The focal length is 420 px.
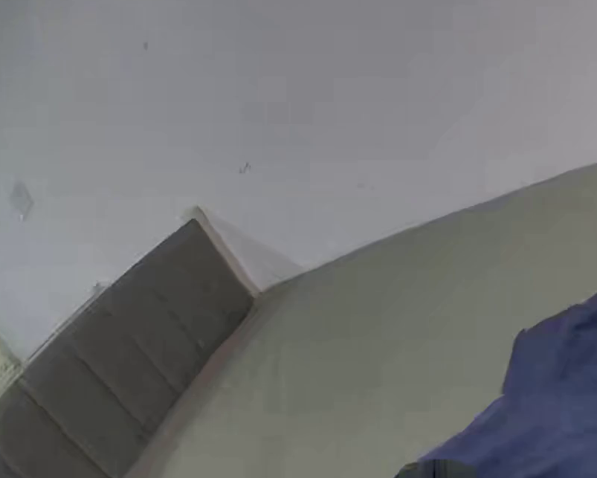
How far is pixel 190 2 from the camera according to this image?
3.797 feet

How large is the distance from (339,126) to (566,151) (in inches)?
23.93

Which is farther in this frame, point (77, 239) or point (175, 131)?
point (77, 239)

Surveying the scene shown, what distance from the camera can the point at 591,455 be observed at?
284 millimetres

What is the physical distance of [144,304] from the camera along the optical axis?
1202mm

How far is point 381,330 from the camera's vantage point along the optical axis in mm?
772

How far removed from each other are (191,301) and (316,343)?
1.864 ft

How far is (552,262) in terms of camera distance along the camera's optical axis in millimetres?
619

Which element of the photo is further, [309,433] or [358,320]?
[358,320]

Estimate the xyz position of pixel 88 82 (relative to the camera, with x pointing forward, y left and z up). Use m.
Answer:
(1.464, 0.827, 0.589)

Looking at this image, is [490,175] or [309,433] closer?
[309,433]

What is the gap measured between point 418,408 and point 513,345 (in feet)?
0.53

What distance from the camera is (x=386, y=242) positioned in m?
1.20

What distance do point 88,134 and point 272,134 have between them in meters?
0.85

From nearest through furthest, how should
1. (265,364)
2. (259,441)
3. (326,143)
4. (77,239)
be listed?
(259,441)
(265,364)
(326,143)
(77,239)

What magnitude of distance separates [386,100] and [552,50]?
43.7cm

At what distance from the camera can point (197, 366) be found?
123.4 centimetres

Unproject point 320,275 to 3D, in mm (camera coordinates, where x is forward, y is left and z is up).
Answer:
(1282, -66, -109)

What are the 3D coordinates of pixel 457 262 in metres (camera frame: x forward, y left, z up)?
(0.824, -0.325, -0.046)

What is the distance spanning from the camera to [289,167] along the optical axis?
1273mm

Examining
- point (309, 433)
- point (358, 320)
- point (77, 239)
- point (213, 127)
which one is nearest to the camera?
point (309, 433)

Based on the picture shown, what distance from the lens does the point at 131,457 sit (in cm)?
96.3

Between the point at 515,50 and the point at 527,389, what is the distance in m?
0.81
